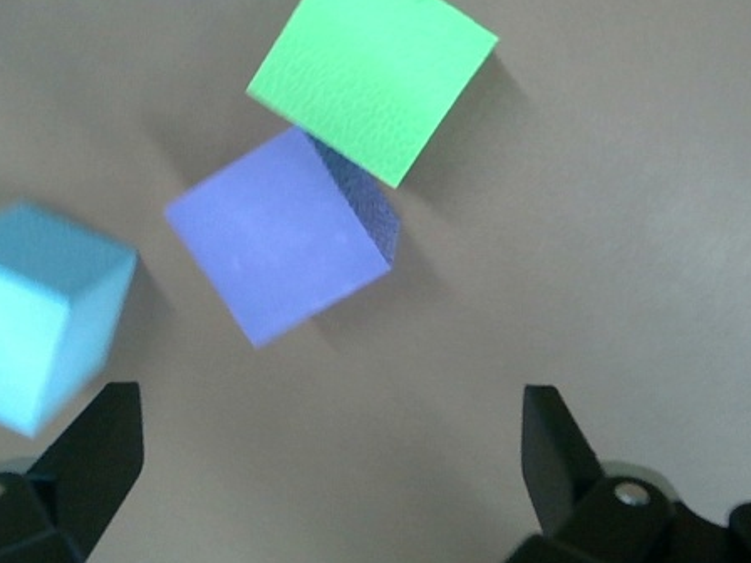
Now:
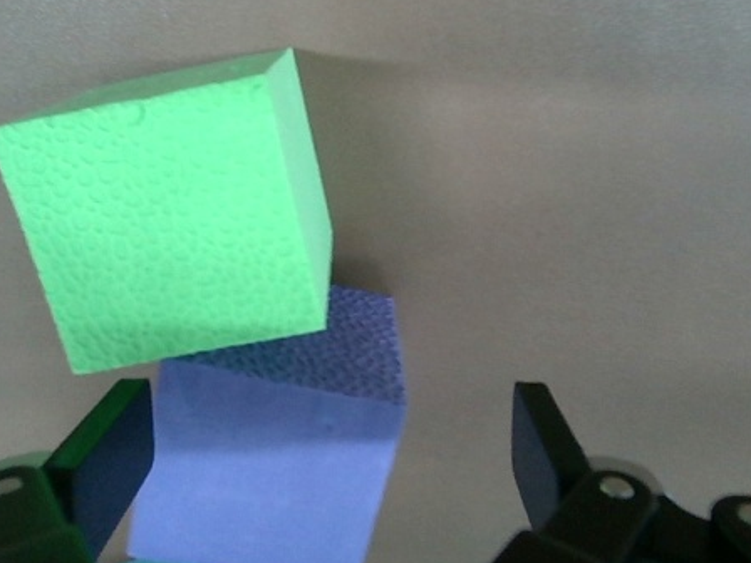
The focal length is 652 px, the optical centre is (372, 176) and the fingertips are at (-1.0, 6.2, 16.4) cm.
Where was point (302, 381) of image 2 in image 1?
[351, 205]
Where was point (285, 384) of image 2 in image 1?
[344, 198]
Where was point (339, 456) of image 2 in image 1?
[325, 264]
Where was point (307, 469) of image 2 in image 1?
[302, 256]
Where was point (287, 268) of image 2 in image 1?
[409, 140]
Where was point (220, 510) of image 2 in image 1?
[236, 234]
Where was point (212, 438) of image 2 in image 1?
[276, 191]
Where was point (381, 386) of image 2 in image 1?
[383, 249]
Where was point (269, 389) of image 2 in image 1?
[332, 193]
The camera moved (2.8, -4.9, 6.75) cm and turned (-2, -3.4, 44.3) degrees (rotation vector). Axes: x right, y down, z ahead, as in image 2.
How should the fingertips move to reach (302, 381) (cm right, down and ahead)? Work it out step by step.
Same point in image 1: (351, 205)
Lens distortion: small
With the camera's turn undone = (351, 205) rotated by (2, 3.4, -44.3) degrees = (404, 177)
Parallax in y = 177 - 381 = -204 px
Pixels from centre = 177 - 176 = 1 px
Depth = (focal length · move down - pixels from centre · move ahead) / parallax = (652 · (-4.9) - 1 · 6.75) / (-204) = (-3194.8 - 6.75) / (-204) = -3201.55 / (-204) = 15.7 cm
Right of the camera = (x - centre x) · depth / focal length = (302 - 372) · 15.7 / 652 = -1.7 cm
Down from the camera = (y - centre y) · depth / focal length = (381 - 176) · 15.7 / 652 = 4.9 cm
From the fingertips = (right, down, depth) - fingertips = (-1.7, 4.9, 15.7) - (-1.0, 6.2, 16.4) = (-0.7, -1.3, -0.7) cm
Would closing now pinch that exact spot? maybe
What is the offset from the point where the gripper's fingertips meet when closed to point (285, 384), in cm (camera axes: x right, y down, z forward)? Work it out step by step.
Same point in image 1: (344, 198)
Lens distortion: small
With the camera's turn undone = (344, 198) rotated by (2, 3.4, -44.3) degrees = (394, 176)
Parallax in y = 176 - 384 = -208 px
Pixels from centre = 176 - 176 = 0 px
Depth = (focal length · move down - pixels from centre · move ahead) / parallax = (652 · (-4.9) - 0 · 6.75) / (-208) = (-3194.8 - 0) / (-208) = -3194.8 / (-208) = 15.4 cm
Right of the camera = (x - centre x) · depth / focal length = (285 - 372) · 15.4 / 652 = -2.1 cm
Down from the camera = (y - centre y) · depth / focal length = (384 - 176) · 15.4 / 652 = 4.9 cm
From the fingertips = (right, down, depth) - fingertips = (-2.1, 4.9, 15.4) - (-1.0, 6.2, 16.4) = (-1.1, -1.3, -1.0) cm
Would closing now pinch that exact spot? maybe
